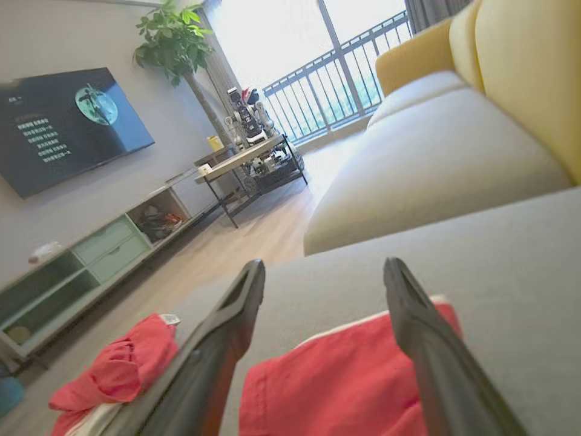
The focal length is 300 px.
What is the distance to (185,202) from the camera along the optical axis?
2422 mm

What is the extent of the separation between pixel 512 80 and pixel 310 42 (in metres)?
2.693

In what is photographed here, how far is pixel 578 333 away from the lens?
0.185 meters

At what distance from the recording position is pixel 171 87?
2.885 m

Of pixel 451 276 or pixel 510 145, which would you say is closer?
pixel 451 276

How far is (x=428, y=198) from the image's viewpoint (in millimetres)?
587

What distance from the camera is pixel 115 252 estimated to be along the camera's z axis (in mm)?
1989

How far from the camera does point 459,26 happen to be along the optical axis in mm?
1328

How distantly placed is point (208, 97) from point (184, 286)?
2.107 meters

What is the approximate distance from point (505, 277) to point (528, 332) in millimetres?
65

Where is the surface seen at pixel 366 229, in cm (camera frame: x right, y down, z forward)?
(16.9, 2.4, 65.2)

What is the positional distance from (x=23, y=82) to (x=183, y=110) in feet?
3.875

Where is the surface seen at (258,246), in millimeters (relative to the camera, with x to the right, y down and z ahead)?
(-168, 151, 1650)

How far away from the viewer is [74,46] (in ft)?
7.617

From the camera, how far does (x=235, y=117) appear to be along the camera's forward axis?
2.606 metres

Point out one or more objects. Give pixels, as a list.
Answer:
- folded red garment [330,388]

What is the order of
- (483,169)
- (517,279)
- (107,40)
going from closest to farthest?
(517,279)
(483,169)
(107,40)

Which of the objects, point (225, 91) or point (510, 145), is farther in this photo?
point (225, 91)
